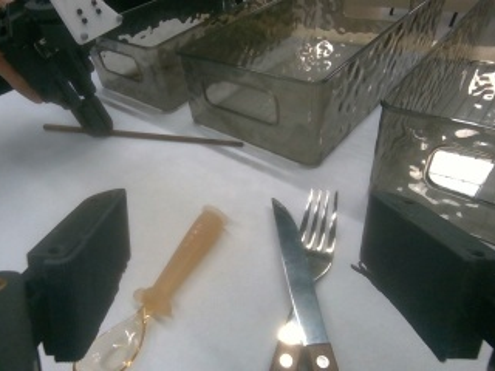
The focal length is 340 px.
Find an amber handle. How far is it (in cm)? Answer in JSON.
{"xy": [153, 297], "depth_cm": 20.4}
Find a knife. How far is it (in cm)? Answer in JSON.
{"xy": [314, 350], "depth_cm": 16.5}
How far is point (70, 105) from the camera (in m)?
0.334
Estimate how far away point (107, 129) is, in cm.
36.7
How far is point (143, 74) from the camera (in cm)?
37.1
